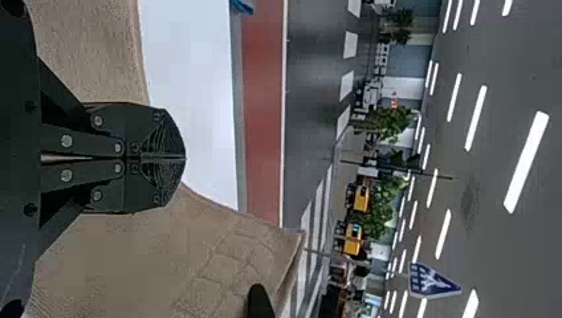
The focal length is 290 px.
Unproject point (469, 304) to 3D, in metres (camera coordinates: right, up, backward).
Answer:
(2.847, -2.211, -4.286)

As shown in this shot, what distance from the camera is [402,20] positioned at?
1200.6cm

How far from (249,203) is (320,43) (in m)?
2.713

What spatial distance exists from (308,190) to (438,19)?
35.550ft

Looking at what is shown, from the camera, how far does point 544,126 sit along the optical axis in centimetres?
310.1

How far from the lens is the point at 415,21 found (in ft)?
38.850

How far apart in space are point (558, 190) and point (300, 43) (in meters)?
3.035

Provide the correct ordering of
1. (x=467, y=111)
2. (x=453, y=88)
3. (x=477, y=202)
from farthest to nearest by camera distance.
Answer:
(x=453, y=88), (x=467, y=111), (x=477, y=202)

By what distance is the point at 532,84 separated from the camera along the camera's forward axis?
3.562m

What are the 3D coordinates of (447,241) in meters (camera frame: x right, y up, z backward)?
(3.589, -1.818, -6.154)

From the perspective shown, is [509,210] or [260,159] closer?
[260,159]

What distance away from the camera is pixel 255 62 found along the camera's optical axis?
2.462 metres

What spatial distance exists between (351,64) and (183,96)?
7588mm

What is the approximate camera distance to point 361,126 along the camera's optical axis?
8.437 meters

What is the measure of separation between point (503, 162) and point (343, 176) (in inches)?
187.90

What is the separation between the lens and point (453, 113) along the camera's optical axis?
7361mm

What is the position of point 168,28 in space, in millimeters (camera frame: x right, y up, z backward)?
(-126, 145, -320)

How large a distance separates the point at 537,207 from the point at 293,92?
2.925 m

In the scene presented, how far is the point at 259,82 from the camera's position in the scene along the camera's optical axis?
8.548 feet

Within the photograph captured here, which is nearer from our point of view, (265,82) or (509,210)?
(265,82)

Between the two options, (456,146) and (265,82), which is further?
(456,146)

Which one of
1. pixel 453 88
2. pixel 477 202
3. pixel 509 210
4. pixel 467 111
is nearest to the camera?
pixel 509 210

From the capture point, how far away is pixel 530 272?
2.949m
